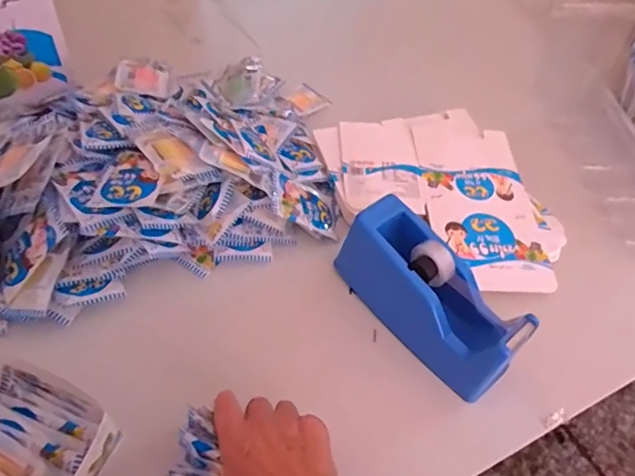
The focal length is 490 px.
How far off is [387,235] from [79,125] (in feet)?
1.21

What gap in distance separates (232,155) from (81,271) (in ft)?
0.65

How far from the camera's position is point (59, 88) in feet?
2.23

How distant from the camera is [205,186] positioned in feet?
1.74

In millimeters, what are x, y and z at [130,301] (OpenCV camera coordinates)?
(-192, 65, 506)

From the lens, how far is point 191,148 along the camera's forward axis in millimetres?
535

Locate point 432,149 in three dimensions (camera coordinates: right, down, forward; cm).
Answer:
(15.6, -11.9, 66.6)

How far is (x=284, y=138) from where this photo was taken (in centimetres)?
62.7

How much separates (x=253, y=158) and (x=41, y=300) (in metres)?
0.26

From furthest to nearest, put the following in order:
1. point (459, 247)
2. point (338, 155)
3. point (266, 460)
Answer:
point (338, 155) → point (459, 247) → point (266, 460)

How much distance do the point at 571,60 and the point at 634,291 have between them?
1.462 ft

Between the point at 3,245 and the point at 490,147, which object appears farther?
the point at 490,147

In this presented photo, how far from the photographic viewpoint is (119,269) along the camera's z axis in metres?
0.52

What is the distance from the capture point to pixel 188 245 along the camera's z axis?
21.44 inches

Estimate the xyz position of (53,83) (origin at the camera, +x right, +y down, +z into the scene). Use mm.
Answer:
(-357, -209, 667)

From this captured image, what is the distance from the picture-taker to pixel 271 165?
57.1 centimetres

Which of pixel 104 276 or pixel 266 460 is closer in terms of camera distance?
pixel 266 460

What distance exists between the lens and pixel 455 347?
47.6cm

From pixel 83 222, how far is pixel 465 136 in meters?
0.50

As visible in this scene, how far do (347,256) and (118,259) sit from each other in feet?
0.79

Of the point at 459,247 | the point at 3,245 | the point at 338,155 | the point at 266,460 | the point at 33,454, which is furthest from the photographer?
the point at 338,155

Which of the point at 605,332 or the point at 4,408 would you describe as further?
the point at 605,332

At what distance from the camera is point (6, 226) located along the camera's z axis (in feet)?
1.65
